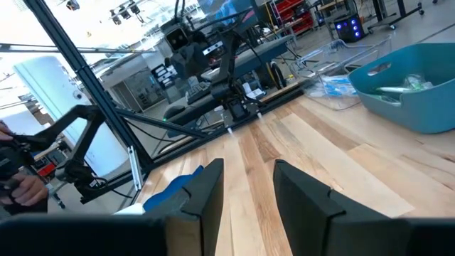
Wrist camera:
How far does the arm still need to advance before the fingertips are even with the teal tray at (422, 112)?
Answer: 21.0 cm
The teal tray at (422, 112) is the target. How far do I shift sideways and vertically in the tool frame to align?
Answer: Right 25.9 cm, down 3.5 cm
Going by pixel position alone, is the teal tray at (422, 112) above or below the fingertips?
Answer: Above
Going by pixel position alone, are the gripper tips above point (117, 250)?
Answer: Yes
